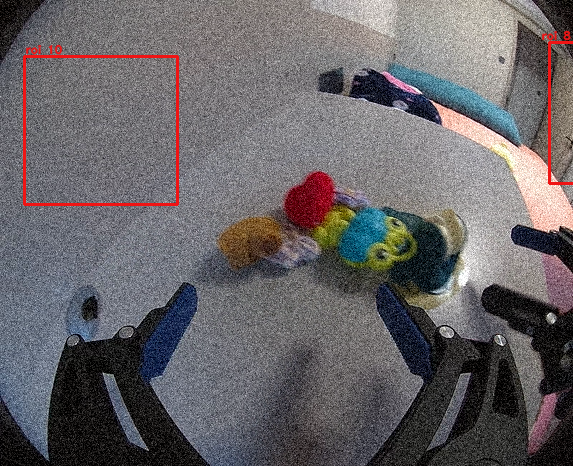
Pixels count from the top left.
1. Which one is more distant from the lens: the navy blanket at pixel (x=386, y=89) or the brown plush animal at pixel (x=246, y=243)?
navy blanket
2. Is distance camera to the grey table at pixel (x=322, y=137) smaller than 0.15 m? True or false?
false
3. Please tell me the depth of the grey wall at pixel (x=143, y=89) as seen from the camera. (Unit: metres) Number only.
0.153
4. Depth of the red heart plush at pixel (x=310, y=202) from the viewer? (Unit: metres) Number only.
0.174
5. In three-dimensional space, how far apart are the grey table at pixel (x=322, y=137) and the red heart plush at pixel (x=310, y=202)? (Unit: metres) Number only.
0.172
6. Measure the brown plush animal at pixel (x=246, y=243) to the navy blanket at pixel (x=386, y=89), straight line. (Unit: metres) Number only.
0.655
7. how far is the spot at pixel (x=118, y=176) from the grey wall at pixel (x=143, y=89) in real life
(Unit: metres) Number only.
0.093
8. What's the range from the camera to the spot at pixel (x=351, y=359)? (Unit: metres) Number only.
0.122
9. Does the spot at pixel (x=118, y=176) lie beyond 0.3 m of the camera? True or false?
false
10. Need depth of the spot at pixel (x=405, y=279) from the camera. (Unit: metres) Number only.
0.152
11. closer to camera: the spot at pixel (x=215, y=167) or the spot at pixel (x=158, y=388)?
spot at pixel (x=158, y=388)
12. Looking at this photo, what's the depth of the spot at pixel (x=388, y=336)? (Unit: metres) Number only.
0.130
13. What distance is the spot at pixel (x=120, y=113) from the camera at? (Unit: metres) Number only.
0.145
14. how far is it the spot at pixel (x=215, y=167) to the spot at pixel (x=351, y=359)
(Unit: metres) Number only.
0.250
